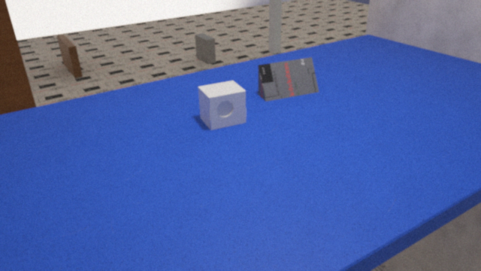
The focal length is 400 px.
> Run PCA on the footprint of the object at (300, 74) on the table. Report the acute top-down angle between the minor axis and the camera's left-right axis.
Approx. 69 deg.
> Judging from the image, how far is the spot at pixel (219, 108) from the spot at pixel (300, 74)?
Approx. 22cm.
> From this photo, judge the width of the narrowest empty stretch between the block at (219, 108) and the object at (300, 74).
Approx. 7cm.
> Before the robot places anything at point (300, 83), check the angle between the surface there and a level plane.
Approx. 59 deg.
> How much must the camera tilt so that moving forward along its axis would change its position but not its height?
Approx. 28 deg.
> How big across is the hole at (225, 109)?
Approx. 3cm.
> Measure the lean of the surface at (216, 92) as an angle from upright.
Approx. 89 deg.
